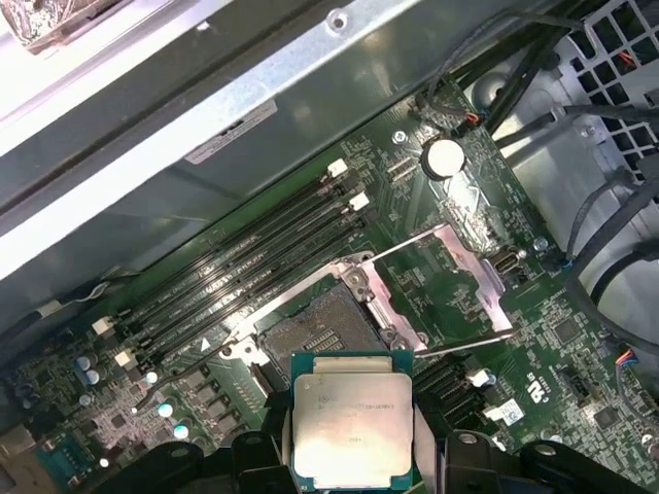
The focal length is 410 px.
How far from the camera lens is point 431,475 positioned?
0.112 meters

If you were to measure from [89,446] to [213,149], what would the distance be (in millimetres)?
209

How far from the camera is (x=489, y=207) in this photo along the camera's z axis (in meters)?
0.232

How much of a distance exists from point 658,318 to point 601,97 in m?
0.142

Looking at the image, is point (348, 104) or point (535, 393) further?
point (535, 393)

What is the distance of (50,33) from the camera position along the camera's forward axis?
24.1cm

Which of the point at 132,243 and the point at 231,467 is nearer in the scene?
the point at 231,467

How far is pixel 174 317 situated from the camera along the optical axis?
0.228m

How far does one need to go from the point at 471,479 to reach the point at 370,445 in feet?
0.193

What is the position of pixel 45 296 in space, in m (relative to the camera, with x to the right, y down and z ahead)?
(-0.121, 0.019, 0.172)

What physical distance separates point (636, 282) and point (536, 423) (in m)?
0.108

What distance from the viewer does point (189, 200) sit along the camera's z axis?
159mm

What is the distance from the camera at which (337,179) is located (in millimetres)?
224

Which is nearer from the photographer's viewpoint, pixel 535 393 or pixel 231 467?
pixel 231 467

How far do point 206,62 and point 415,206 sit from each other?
0.559 feet

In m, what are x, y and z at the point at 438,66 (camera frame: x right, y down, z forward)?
(0.057, -0.097, 0.211)

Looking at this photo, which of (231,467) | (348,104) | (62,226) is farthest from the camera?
(348,104)

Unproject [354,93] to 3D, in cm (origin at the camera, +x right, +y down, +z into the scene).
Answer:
(1.0, -6.4, 16.3)

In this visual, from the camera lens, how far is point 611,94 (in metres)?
0.221

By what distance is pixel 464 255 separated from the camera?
0.230 meters

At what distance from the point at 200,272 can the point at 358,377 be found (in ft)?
0.402

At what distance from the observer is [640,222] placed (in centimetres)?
24.9

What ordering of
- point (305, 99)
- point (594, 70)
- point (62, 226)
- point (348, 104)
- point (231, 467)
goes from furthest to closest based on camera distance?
1. point (594, 70)
2. point (348, 104)
3. point (305, 99)
4. point (231, 467)
5. point (62, 226)
